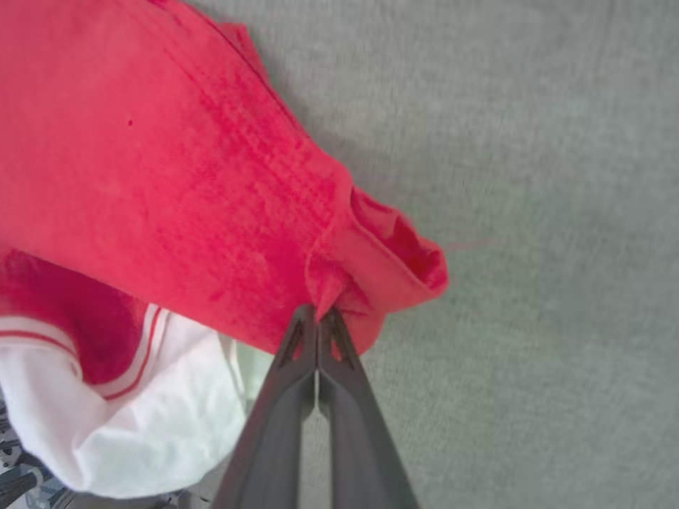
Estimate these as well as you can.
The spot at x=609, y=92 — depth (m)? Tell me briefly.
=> The depth is 0.12 m.
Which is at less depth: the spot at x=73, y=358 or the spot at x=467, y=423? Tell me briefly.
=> Looks like the spot at x=73, y=358.
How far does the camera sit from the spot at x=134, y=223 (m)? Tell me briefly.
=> Approximately 0.14 m.
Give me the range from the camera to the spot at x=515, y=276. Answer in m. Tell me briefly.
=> About 0.14 m from the camera.
